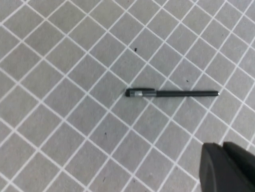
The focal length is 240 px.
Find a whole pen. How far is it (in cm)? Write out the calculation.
Pixel: (172, 94)
Opposite edges: (125, 92), (218, 92)
Size in pixels = 218 − 125 = 93 px
Physical size ≈ 14.6 cm
Distance from the camera = focal length × physical size / size in pixels = 240 × 14.6 / 93 = 37.7 cm
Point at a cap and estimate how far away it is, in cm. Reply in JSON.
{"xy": [139, 93], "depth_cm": 34.6}
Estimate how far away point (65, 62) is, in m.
0.34
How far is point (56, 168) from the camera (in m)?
0.30
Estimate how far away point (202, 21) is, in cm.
40.9
